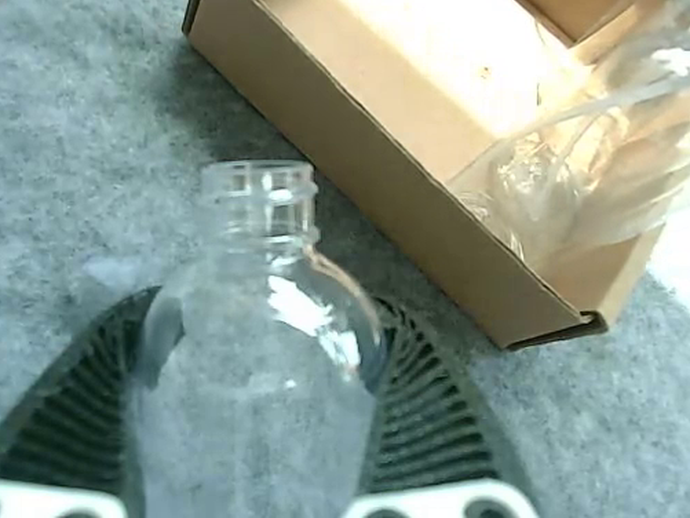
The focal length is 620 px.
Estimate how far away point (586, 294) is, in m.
0.176
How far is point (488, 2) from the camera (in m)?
0.272
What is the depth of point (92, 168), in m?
0.181
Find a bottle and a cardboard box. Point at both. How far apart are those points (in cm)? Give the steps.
Bottle: at (258, 369), depth ≈ 10.2 cm
Cardboard box: at (371, 8), depth ≈ 24.7 cm
Offset across the image ≈ 10.8 cm
Depth offset = 24.7 - 10.2 = 14.5 cm
Total distance = √(offset across the image² + depth offset²) = √(10.8² + 14.5²) = 18.1 cm
